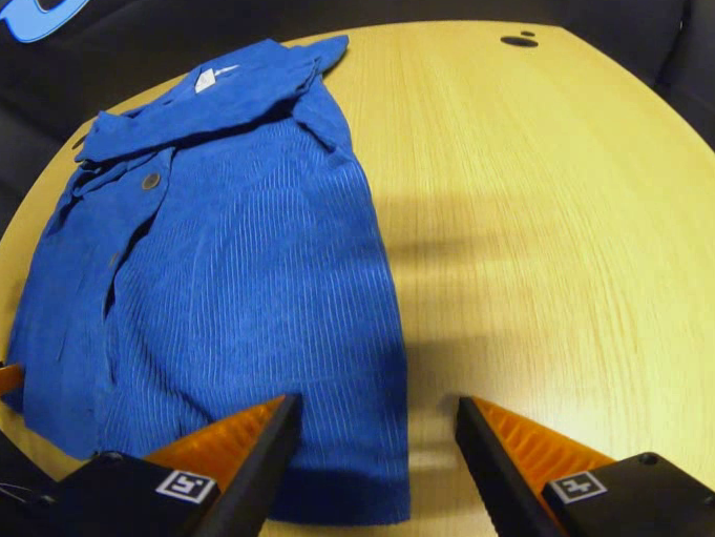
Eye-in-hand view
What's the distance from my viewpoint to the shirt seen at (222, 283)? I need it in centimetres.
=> Roughly 19.9 centimetres
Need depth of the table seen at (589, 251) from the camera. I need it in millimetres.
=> Roughly 169 millimetres
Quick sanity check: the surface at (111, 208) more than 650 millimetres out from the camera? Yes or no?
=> No
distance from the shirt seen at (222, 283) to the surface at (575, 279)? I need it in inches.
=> Roughly 8.3 inches
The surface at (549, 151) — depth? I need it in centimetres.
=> Roughly 21.7 centimetres
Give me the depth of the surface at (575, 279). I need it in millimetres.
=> Roughly 162 millimetres
